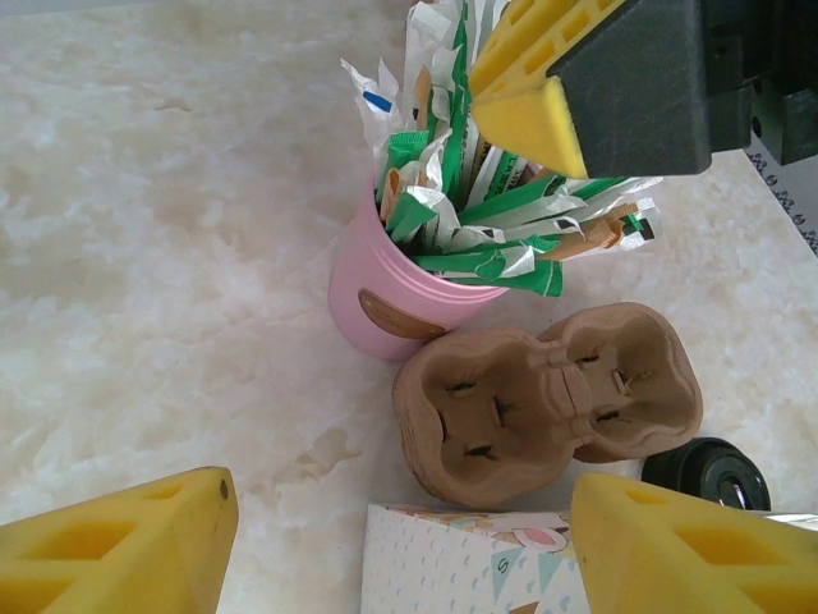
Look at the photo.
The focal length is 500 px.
Query: The brown cup carrier width (centimetres)?
Result: I'd say 8.9 cm.
Query: The pink cup seen at 390,306 from the brown cup carrier seen at 499,406, distance (centimetres)?
Result: I get 12.0 cm.
Query: whats closer to the camera the pink cup or the brown cup carrier
Result: the pink cup
